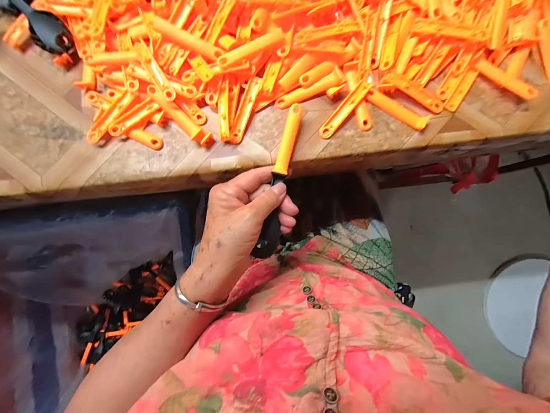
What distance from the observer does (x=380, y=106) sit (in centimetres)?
27.6

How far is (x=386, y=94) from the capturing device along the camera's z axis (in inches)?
10.80

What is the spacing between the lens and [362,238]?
404 millimetres

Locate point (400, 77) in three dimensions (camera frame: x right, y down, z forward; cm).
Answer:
(13.9, -14.3, 26.6)

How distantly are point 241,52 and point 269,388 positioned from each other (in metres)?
0.318

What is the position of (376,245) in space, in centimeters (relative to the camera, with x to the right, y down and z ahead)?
(17.2, 6.7, 40.5)

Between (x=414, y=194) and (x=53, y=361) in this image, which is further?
(x=414, y=194)

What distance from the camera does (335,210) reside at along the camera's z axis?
0.424m

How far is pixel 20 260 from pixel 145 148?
0.676m

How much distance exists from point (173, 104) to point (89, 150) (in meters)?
0.110

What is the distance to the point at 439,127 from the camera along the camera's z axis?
0.895 feet

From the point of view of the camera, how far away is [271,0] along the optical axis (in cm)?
25.0

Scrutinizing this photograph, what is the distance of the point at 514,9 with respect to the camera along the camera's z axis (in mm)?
265

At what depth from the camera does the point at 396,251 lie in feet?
3.469

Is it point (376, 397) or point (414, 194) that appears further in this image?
point (414, 194)

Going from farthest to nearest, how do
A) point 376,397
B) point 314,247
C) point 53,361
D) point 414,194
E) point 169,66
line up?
1. point 414,194
2. point 53,361
3. point 314,247
4. point 169,66
5. point 376,397

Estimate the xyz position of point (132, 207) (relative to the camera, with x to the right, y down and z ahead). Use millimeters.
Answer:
(-321, 2, 538)

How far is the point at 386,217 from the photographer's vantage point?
1.061m

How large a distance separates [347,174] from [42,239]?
0.803 m

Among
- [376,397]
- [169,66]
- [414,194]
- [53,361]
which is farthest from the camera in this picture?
[414,194]

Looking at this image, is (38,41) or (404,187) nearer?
(38,41)

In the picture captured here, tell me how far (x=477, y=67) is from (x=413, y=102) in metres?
0.083

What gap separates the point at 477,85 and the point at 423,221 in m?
0.872
